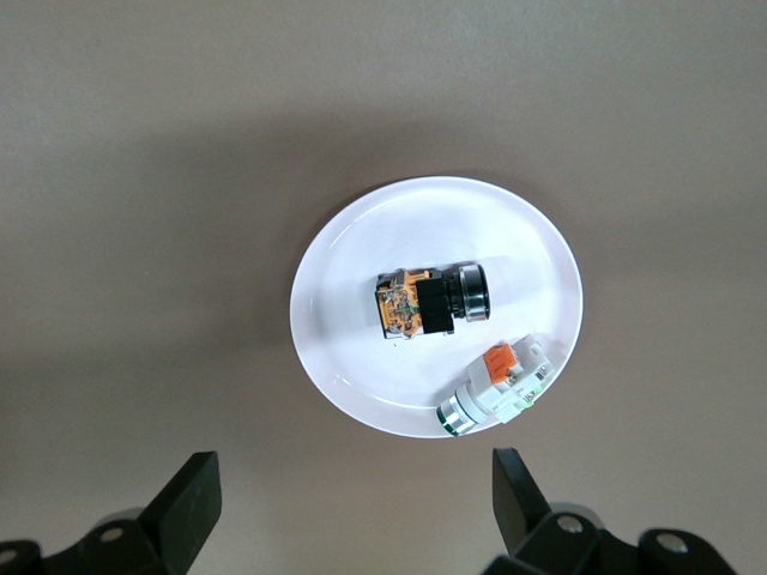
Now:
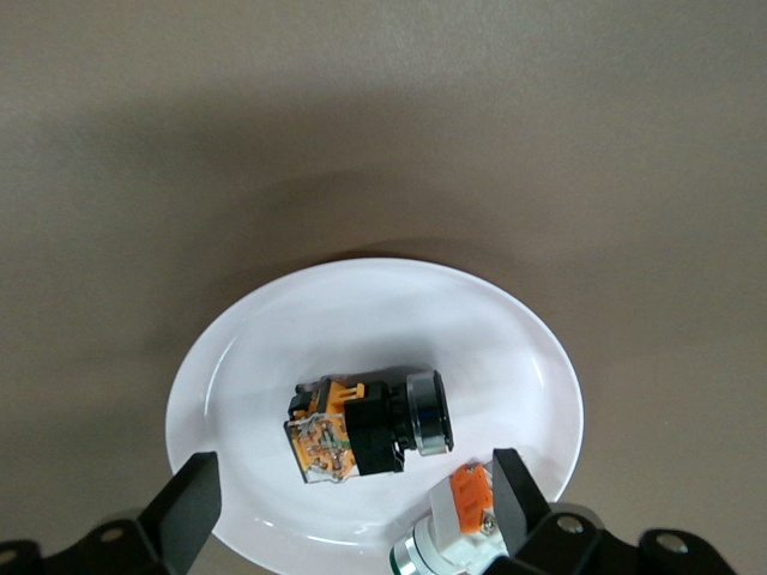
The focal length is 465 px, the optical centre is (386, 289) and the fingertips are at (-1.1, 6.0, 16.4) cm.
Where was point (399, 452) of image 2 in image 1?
[452, 318]
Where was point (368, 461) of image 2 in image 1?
[431, 321]
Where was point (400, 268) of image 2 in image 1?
[459, 188]
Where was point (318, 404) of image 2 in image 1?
[396, 282]
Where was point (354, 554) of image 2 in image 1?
[409, 413]
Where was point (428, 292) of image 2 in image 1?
[478, 207]
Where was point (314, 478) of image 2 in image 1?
[391, 335]
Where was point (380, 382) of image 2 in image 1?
[440, 271]
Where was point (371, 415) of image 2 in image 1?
[435, 288]
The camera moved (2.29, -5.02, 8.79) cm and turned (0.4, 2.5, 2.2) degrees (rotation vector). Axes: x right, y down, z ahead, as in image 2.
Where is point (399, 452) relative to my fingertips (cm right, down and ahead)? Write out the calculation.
Match in image 1: (452, 318)
Lens distortion: small
With the camera's turn undone = (452, 318) rotated by (-0.4, -2.5, -2.2) degrees = (433, 319)
Disparity in y = 319 − 452 = -133 px
Pixels from centre = 319 − 289 = 30 px
Depth = (focal length × move down − pixels from centre × move ahead) / disparity = (465 × (-5.02) − 30 × 8.79) / (-133) = (-2334.3 − 263.7) / (-133) = -2598 / (-133) = 19.5 cm
Right of the camera = (x − centre x) × depth / focal length = (399 − 386) × 19.5 / 465 = 0.5 cm
Down from the camera = (y − centre y) × depth / focal length = (452 − 289) × 19.5 / 465 = 6.8 cm
From the fingertips = (right, down, depth) − fingertips = (0.5, 6.8, 19.5) − (-1.1, 6.0, 16.4) = (1.6, 0.8, 3.1) cm
Between the fingers? no
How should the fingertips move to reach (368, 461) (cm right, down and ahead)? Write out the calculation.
Match in image 1: (431, 321)
Lens distortion: small
With the camera's turn undone = (431, 321) rotated by (-0.4, -2.5, -2.2) degrees = (412, 323)
Disparity in y = 323 − 461 = -138 px
Pixels from centre = 323 − 289 = 34 px
Depth = (focal length × move down − pixels from centre × move ahead) / disparity = (465 × (-5.02) − 34 × 8.79) / (-138) = (-2334.3 − 298.86) / (-138) = -2633.16 / (-138) = 19.1 cm
Right of the camera = (x − centre x) × depth / focal length = (368 − 386) × 19.1 / 465 = -0.7 cm
Down from the camera = (y − centre y) × depth / focal length = (461 − 289) × 19.1 / 465 = 7.1 cm
From the fingertips = (right, down, depth) − fingertips = (-0.7, 7.1, 19.1) − (-1.1, 6.0, 16.4) = (0.4, 1.1, 2.7) cm
Between the fingers? no
